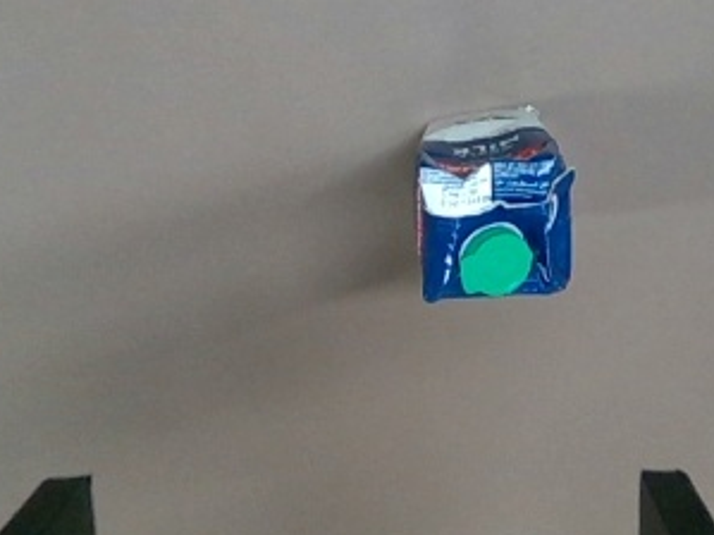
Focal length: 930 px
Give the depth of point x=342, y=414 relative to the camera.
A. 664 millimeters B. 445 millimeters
A.
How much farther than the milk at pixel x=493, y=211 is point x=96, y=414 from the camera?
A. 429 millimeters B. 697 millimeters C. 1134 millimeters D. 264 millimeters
D.
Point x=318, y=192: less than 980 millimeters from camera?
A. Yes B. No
A.
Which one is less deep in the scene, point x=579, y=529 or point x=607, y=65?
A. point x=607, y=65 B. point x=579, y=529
A.
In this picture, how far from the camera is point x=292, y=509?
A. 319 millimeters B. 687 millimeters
B.
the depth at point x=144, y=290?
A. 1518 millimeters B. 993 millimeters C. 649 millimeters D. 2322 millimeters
C.
